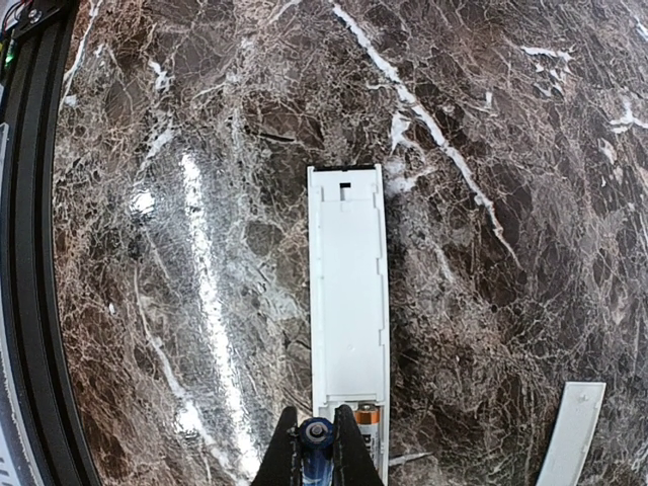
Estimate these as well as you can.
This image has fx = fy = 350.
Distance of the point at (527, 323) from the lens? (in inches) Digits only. 5.5
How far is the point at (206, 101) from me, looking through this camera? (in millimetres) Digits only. 168
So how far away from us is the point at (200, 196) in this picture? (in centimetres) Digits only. 16.0
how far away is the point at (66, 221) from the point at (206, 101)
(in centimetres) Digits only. 10.7
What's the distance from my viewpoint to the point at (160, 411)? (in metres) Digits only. 0.146
